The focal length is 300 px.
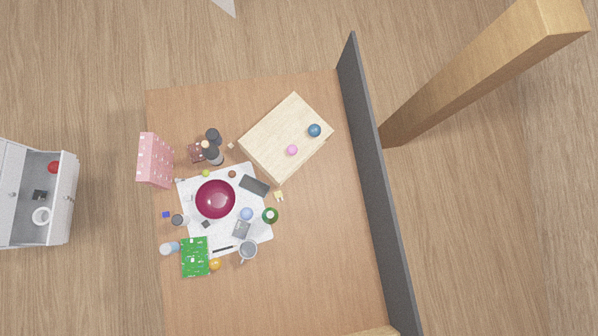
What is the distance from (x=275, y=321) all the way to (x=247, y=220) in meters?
0.500

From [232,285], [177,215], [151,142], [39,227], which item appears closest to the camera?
[151,142]

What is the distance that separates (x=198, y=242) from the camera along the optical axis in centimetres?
146.0

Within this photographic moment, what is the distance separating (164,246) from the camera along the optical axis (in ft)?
4.410

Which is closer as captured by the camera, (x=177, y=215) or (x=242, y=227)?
(x=177, y=215)

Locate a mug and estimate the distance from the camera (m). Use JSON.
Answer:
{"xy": [247, 249], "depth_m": 1.498}

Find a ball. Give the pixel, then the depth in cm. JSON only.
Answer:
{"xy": [314, 130], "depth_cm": 140.6}

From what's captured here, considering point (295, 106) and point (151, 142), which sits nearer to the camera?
point (151, 142)

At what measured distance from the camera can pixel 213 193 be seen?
1.533 m

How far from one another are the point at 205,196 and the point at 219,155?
0.233m

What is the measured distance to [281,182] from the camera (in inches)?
62.01

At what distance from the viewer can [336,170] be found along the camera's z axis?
1.624m

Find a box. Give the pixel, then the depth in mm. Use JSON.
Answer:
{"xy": [195, 152], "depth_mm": 1544}

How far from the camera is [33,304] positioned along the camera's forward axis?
1.972 metres

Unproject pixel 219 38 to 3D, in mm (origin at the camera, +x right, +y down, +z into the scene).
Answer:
(-639, -1048, 2455)

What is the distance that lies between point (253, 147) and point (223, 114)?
1.088ft

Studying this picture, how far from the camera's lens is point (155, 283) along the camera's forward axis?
6.778ft

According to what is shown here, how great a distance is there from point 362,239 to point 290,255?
37.7cm

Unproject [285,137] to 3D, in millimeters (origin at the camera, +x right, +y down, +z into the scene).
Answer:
(-62, -149, 1455)

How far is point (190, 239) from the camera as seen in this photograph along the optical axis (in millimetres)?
1459
